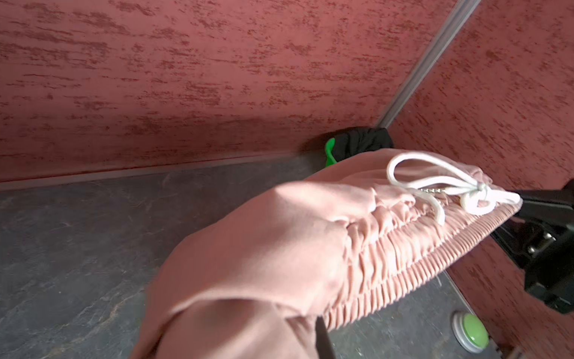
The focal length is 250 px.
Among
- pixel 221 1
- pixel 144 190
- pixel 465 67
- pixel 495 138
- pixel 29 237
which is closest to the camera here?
pixel 221 1

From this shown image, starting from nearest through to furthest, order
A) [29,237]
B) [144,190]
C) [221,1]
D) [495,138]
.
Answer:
[221,1] → [29,237] → [144,190] → [495,138]

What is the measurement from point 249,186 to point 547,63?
75.5cm

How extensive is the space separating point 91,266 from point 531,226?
2.123ft

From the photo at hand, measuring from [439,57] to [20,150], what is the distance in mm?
1038

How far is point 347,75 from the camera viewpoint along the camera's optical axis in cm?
69.2

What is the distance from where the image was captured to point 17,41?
1.250 ft

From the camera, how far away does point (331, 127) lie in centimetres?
84.3

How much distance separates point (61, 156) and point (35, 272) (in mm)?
218

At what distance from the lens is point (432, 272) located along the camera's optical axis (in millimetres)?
146

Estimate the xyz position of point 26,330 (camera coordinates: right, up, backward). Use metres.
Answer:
(-0.399, -0.216, -0.405)

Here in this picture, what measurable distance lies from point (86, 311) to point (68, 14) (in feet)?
1.424

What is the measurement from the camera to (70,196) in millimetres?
542

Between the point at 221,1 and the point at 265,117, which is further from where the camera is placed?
the point at 265,117

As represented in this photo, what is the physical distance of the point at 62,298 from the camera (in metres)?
0.441

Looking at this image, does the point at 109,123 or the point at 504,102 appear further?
the point at 504,102

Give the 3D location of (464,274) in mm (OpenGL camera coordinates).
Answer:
(552, -276, -758)

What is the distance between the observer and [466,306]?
695 mm

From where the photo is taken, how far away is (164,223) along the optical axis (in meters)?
0.568

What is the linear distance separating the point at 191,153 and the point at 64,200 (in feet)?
0.877

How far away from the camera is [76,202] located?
1.769 ft

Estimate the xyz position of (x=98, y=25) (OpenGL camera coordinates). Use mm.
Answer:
(-285, 219, -399)

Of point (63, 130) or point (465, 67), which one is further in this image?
point (465, 67)
